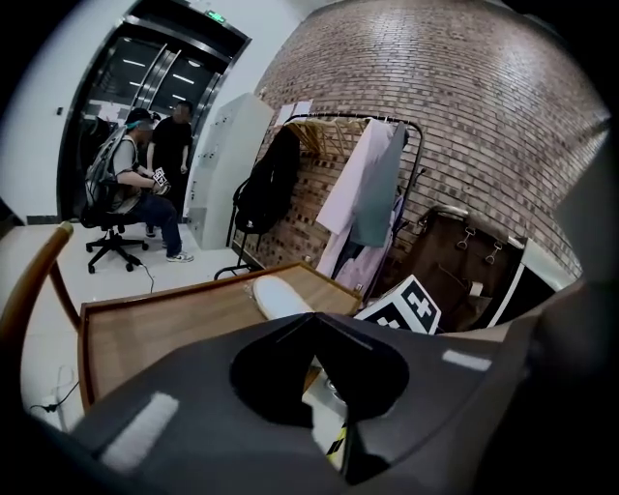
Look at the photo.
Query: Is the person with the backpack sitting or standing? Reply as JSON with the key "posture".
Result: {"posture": "sitting"}
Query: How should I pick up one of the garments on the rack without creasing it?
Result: Lift it by its hanger and keep the fabric hanging freely.
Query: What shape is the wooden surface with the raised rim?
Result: It looks rectangular.
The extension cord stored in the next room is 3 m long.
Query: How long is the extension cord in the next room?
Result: 3 m
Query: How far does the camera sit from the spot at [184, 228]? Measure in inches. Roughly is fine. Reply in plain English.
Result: I'd say 70 inches.
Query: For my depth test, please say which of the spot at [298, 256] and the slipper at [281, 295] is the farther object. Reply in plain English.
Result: That's the spot at [298, 256].
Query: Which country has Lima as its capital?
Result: Peru
